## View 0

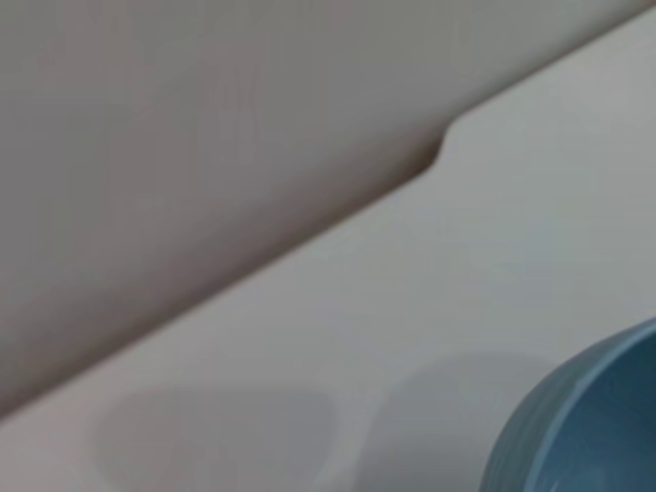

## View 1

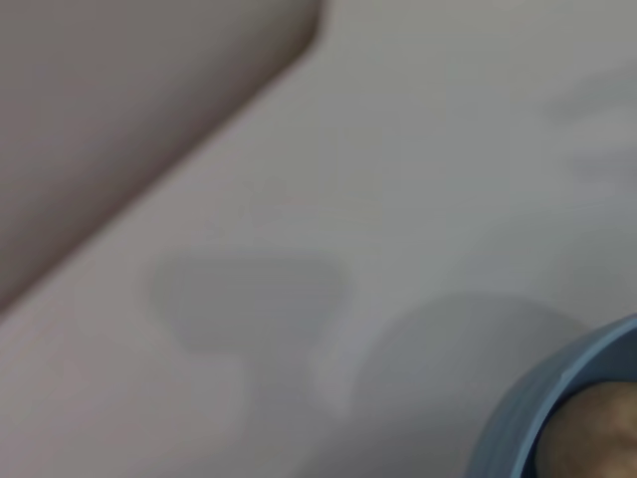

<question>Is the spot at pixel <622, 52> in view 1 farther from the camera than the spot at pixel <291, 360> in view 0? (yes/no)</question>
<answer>yes</answer>
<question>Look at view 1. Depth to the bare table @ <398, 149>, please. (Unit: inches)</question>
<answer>14.3 in</answer>
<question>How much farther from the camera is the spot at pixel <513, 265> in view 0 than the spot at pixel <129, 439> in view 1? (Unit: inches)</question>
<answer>1.9 in</answer>
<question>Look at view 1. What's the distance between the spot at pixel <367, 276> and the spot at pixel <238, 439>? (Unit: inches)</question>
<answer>4.2 in</answer>
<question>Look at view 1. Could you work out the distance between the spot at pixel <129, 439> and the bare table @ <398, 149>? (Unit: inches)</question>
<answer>8.5 in</answer>
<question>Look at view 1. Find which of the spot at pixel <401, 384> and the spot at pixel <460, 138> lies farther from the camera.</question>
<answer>the spot at pixel <460, 138></answer>
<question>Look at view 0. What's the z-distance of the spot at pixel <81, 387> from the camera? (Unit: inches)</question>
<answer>11.4 in</answer>
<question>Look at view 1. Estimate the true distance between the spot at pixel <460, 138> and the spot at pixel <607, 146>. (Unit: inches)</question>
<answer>3.4 in</answer>
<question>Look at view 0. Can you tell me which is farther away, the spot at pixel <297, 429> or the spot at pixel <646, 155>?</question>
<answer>the spot at pixel <646, 155></answer>
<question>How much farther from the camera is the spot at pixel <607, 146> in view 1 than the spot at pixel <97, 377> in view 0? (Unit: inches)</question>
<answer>2.6 in</answer>
